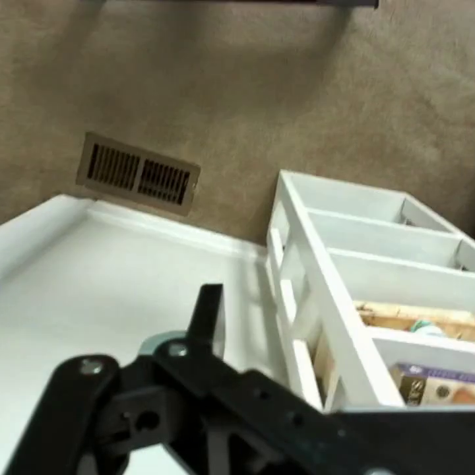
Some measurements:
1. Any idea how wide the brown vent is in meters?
0.128 m
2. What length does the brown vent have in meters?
That's around 0.269 m.
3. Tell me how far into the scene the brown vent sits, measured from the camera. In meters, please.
Roughly 1.163 m.
